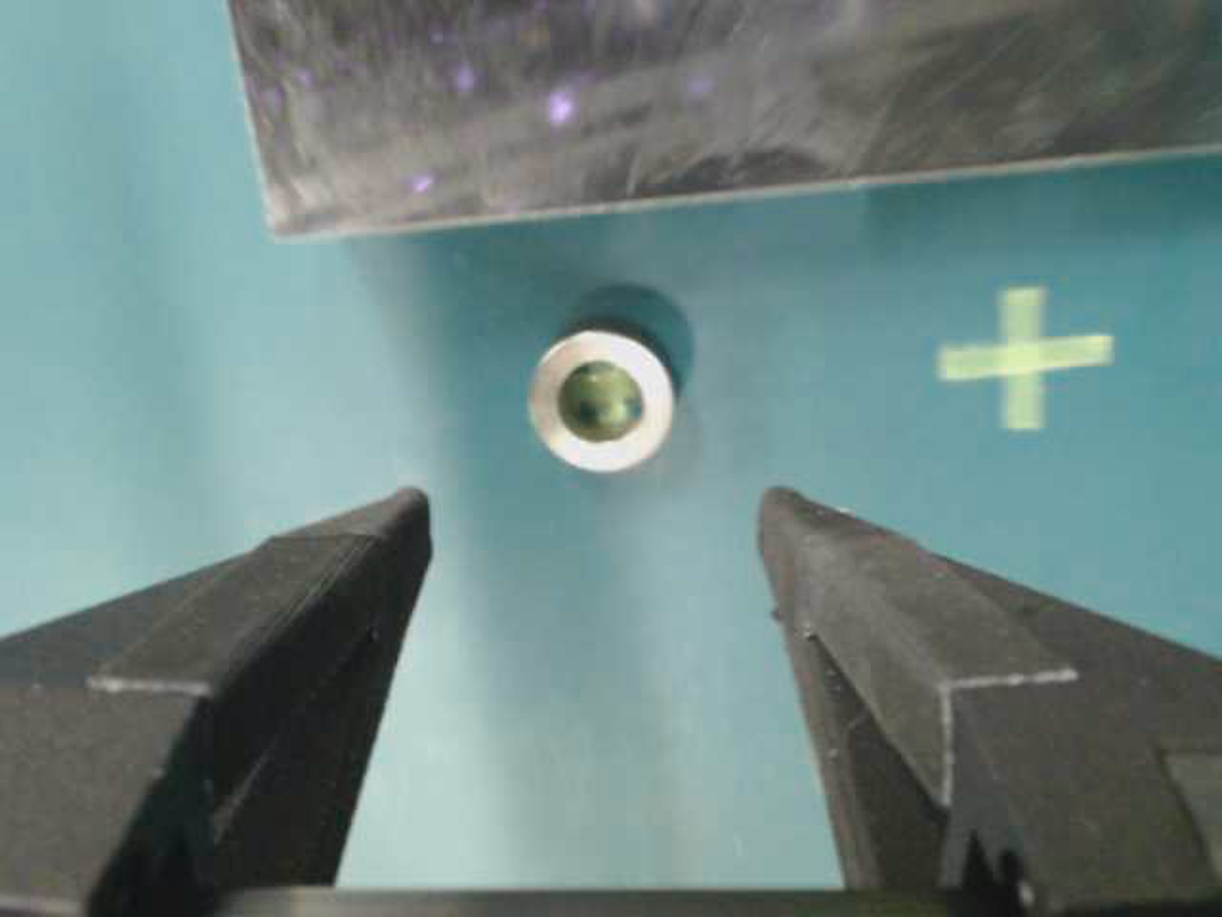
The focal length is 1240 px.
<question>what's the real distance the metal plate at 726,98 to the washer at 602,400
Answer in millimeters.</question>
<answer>62 mm</answer>
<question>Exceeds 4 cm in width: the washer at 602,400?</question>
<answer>no</answer>
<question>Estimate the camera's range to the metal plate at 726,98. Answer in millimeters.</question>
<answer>177 mm</answer>
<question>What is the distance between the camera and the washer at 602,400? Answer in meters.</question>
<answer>0.220 m</answer>
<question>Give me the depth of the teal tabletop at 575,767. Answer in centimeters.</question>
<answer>24.9 cm</answer>
